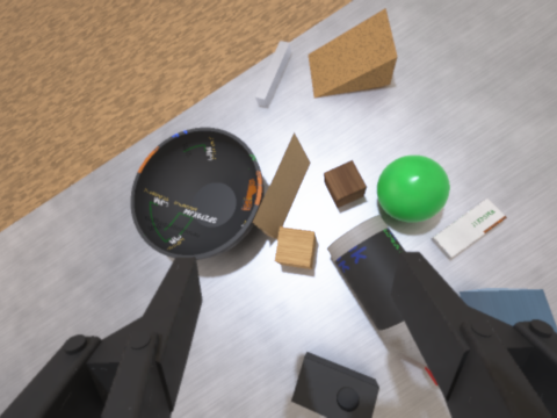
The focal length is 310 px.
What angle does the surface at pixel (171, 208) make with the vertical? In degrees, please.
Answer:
51
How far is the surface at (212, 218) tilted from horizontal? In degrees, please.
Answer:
0
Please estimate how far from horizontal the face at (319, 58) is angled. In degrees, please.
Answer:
26
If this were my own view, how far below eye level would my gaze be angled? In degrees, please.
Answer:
71
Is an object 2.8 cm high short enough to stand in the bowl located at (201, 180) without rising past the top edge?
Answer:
yes
